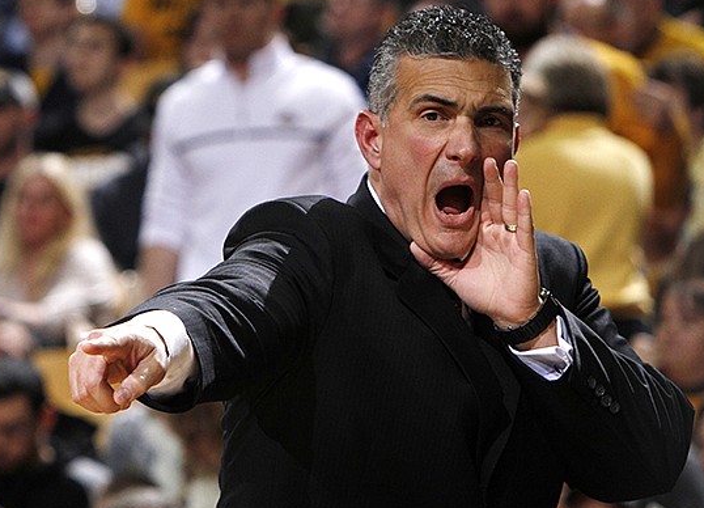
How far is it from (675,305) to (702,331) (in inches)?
7.6

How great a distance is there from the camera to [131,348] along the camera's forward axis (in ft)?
15.1

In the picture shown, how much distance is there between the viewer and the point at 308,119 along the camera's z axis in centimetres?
1152

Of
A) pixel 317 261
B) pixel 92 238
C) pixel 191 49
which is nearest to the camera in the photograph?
pixel 317 261

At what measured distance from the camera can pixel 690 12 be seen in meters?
18.4

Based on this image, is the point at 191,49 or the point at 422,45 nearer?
the point at 422,45

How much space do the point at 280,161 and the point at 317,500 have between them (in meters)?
6.32

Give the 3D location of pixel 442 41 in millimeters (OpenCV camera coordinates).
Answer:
(148, -347, 5519)

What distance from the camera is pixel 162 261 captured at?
12.0 m

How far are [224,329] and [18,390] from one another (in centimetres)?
767

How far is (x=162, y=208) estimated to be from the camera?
39.4ft

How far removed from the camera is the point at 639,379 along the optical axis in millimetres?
5510

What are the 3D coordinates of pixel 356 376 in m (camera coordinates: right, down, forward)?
(0.01, 0.19, 5.27)

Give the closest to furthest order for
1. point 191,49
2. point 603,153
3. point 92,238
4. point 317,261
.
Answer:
point 317,261 → point 603,153 → point 92,238 → point 191,49

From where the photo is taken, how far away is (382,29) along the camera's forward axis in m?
17.8

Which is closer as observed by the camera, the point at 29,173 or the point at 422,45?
the point at 422,45

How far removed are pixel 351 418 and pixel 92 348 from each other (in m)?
0.84

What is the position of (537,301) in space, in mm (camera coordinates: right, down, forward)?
(292, 75, 5323)

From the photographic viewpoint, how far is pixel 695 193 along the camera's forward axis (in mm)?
13520

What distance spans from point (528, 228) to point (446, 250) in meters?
0.19

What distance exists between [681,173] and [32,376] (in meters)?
2.76

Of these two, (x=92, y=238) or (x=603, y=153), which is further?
(x=92, y=238)

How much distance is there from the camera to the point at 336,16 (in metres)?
18.0
